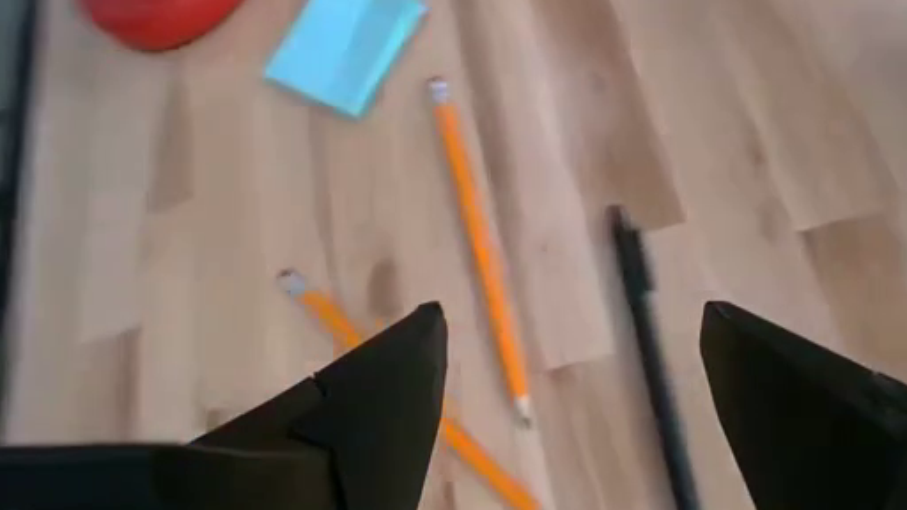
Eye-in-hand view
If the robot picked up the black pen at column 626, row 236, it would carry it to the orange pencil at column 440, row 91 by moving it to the left in the frame.
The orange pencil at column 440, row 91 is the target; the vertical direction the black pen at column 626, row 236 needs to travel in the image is up.
